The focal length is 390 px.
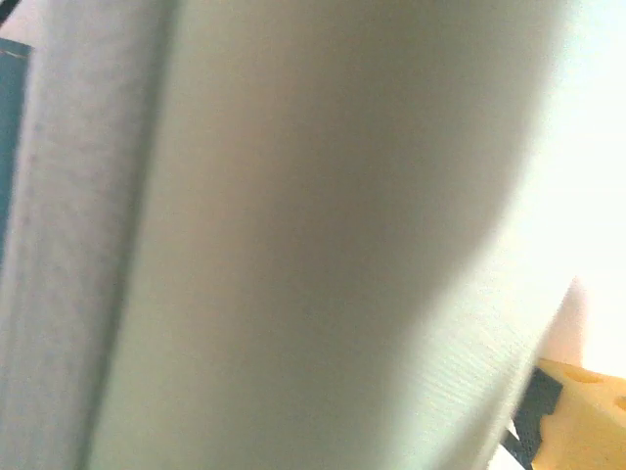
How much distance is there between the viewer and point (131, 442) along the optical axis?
0.09 meters

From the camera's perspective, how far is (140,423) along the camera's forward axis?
8.8cm

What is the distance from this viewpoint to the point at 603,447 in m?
0.06

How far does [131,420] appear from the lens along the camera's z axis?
8.8 cm

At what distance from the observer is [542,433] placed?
79 millimetres

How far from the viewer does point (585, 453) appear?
6.7 centimetres

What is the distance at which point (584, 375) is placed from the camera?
0.257 feet
